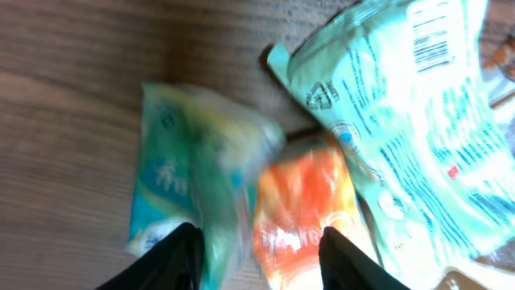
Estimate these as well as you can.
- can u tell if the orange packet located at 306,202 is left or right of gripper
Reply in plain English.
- The orange packet located at 306,202 lies to the gripper's right.
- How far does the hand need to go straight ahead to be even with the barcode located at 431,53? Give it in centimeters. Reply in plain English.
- In the gripper's forward direction, the gap from the tips to the barcode located at 431,53 measures 3 centimeters.
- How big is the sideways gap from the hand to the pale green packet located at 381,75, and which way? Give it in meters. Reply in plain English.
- Laterally, the pale green packet located at 381,75 lies away from the gripper tips by 0.05 meters to the right.
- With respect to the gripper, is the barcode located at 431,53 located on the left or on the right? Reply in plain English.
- Relative to the end effector, the barcode located at 431,53 falls on the right.
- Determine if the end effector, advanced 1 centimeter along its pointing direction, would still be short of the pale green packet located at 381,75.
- yes
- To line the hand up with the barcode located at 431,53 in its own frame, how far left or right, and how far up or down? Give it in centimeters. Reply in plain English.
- The alignment correction needed for the barcode located at 431,53 in the gripper frame is 6 centimeters to the right and 6 centimeters up.
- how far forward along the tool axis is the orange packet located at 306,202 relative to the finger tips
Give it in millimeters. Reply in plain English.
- Along the gripper's pointing direction, the orange packet located at 306,202 lies ahead of the fingertips by 15 millimeters.
